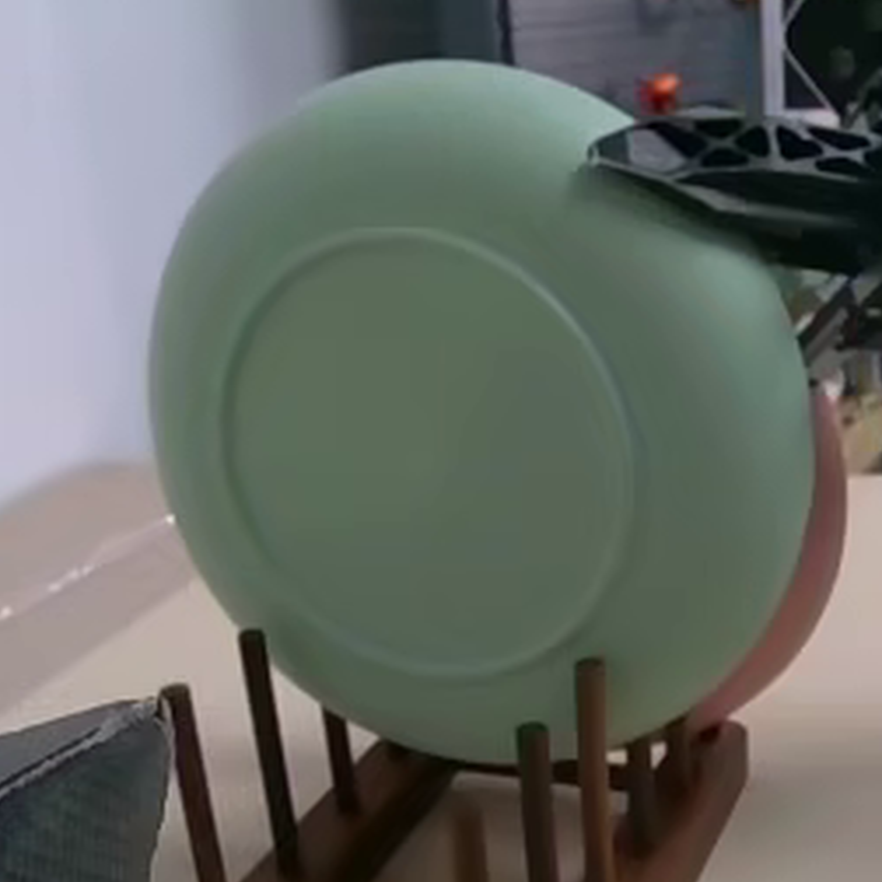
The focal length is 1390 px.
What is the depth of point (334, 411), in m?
0.346
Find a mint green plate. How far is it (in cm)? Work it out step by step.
Location: (477, 407)
Edge pixels: (231, 163), (722, 677)
Size in the image = √((722 − 231)² + (677 − 163)²) = 711 px
Real size ≈ 17.6 cm
Depth = focal length × real size / size in the image = 1390 × 17.6 / 711 = 34.4 cm
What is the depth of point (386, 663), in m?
0.366
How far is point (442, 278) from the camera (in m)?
0.322
